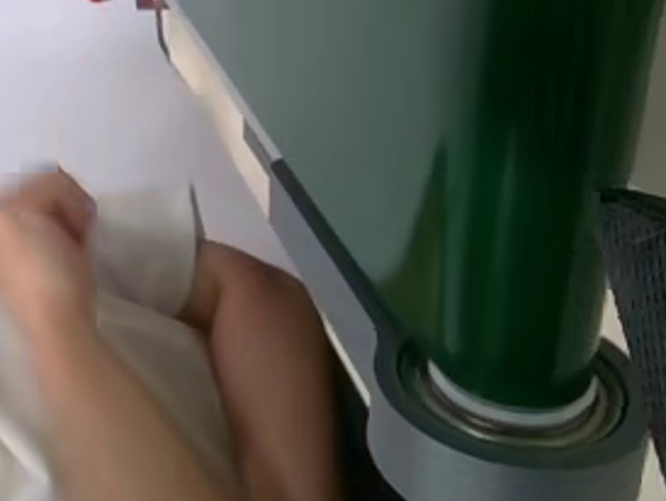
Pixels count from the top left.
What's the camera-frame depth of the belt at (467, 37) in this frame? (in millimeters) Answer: 99
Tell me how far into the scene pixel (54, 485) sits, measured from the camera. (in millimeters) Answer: 567
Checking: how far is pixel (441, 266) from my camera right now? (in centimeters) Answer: 10.9
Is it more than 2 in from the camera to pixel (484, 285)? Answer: Yes
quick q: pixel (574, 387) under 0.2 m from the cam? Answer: Yes
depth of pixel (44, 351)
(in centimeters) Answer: 57.1
